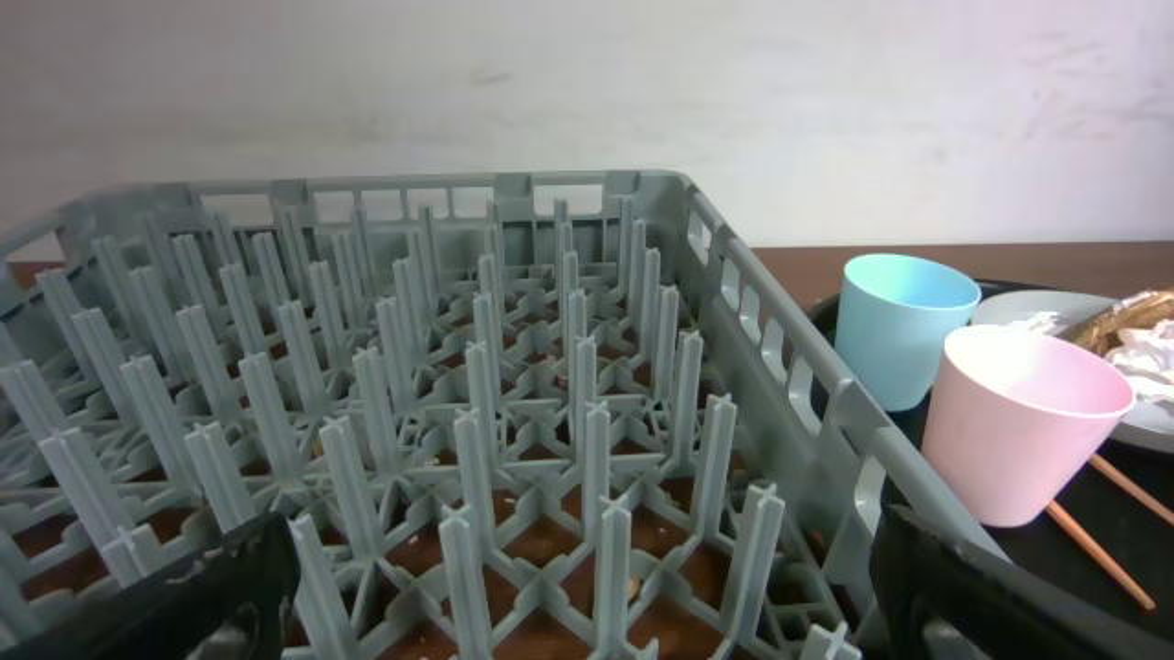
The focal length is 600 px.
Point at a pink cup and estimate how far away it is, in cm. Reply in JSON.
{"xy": [1070, 396], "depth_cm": 29.1}
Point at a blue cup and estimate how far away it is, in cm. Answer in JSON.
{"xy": [910, 329], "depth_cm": 34.7}
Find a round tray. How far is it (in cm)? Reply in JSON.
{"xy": [1130, 532], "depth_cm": 30.0}
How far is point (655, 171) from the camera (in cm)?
51.0
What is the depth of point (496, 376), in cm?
38.7
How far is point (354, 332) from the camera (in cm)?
43.7
